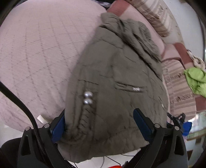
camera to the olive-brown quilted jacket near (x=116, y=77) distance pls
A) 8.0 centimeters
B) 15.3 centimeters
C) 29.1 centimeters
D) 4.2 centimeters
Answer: B
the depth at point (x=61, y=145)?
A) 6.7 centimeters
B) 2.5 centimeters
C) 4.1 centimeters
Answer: A
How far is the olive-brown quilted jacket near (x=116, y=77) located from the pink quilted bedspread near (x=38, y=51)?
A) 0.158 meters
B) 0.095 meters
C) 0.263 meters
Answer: A
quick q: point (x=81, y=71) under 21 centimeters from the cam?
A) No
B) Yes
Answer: B
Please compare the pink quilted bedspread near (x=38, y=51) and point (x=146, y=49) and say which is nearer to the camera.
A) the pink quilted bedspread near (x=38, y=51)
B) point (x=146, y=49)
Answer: A
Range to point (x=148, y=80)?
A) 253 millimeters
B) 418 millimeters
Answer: A
